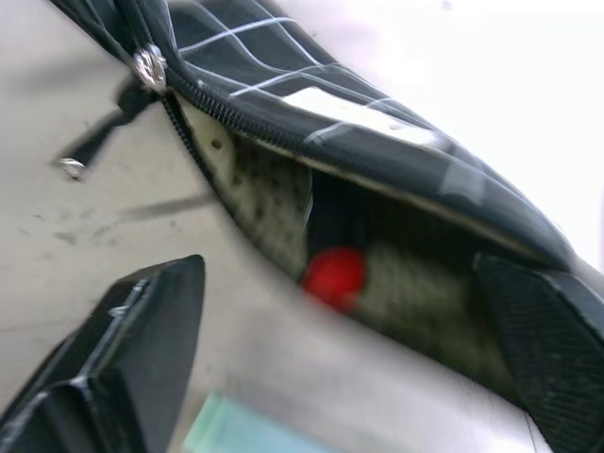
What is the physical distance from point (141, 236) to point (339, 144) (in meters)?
0.116

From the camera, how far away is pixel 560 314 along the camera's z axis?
0.222 ft

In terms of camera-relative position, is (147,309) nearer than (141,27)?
Yes

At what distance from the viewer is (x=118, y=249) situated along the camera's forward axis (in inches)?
6.51

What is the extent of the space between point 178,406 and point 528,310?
77mm

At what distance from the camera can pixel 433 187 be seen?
0.265 ft

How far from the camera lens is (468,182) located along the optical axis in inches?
3.32

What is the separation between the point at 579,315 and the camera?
63 millimetres

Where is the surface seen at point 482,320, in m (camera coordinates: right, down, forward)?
(0.051, 0.026, 0.102)

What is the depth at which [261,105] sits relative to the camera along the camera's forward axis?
10.4 cm

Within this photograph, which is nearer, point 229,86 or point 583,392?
point 583,392

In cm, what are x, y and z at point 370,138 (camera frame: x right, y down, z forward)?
(1.8, -2.2, 9.1)

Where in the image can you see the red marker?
[332,276]

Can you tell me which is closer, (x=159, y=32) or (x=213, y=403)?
(x=159, y=32)

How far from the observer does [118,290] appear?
2.84 inches

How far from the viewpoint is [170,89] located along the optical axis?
105 millimetres

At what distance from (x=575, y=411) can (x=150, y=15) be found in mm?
136
